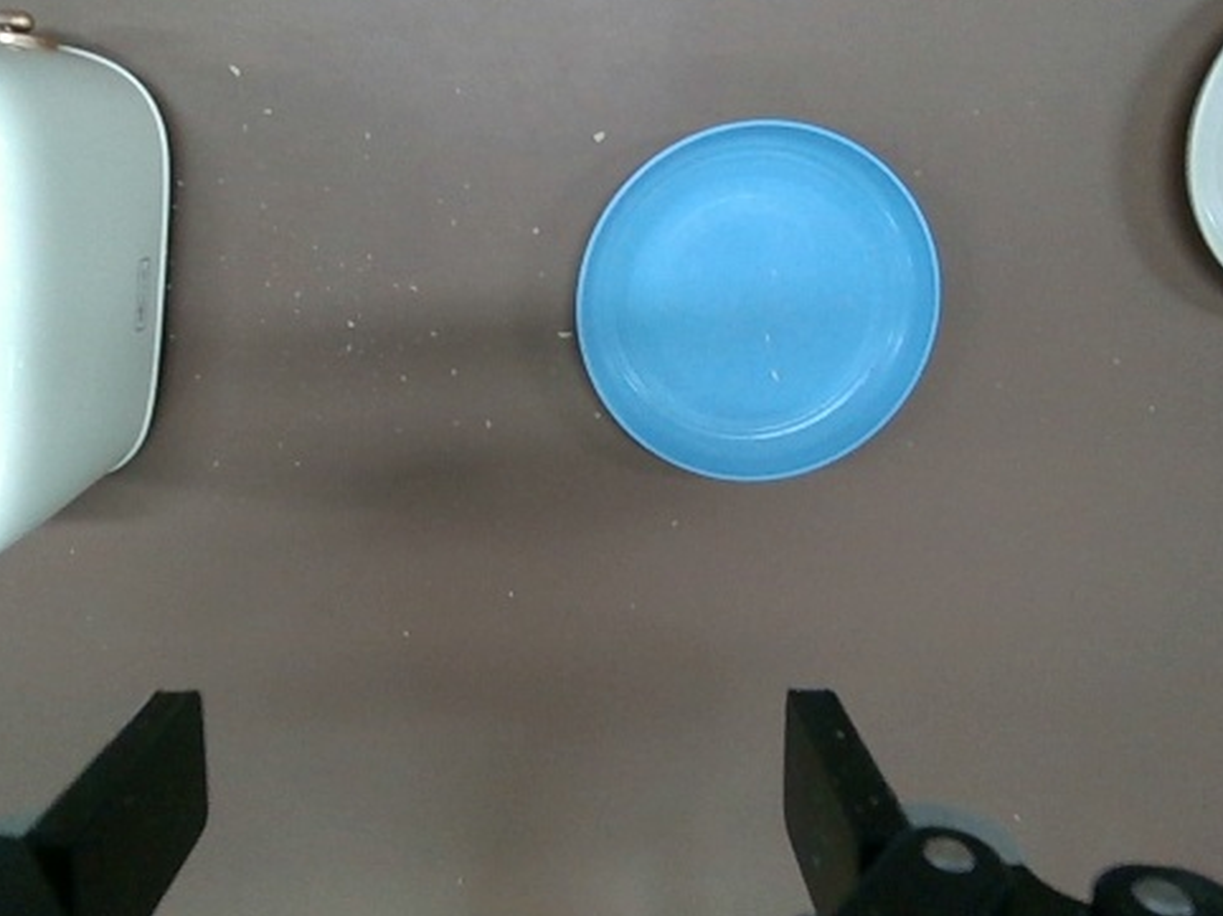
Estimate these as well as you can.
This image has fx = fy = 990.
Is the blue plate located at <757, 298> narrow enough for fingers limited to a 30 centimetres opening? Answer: yes
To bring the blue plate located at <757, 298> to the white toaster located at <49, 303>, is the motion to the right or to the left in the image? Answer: left
